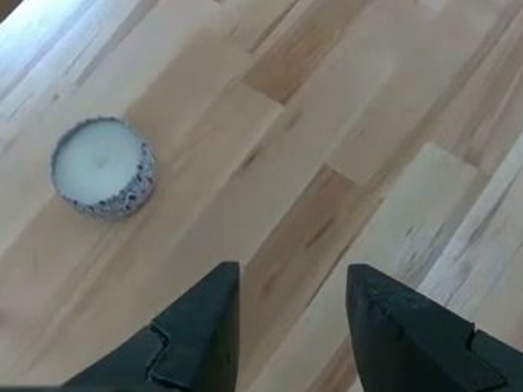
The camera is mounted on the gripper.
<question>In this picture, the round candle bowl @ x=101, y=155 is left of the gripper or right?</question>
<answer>left</answer>
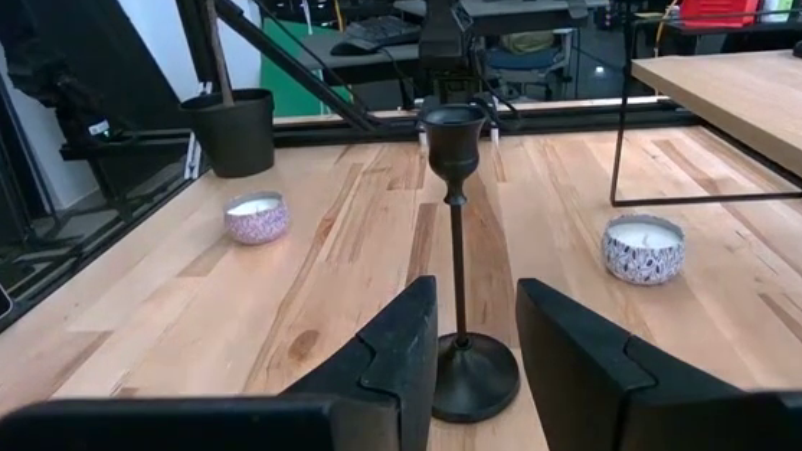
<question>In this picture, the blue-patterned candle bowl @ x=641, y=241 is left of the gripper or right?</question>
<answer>right</answer>
